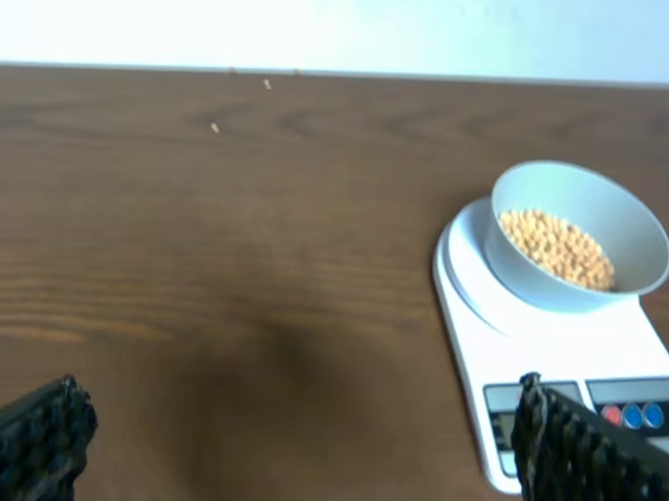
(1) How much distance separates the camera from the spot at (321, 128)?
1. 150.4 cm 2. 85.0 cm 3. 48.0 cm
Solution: 3
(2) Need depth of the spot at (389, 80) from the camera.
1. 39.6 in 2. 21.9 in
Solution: 2
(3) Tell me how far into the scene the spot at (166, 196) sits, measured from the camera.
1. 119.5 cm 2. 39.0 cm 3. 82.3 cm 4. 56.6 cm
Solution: 2
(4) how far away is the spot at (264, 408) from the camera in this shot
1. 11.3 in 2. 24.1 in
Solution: 1
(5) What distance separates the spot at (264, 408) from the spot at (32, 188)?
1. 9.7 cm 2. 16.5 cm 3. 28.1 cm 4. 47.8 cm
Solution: 3
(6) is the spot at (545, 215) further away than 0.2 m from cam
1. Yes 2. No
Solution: 1
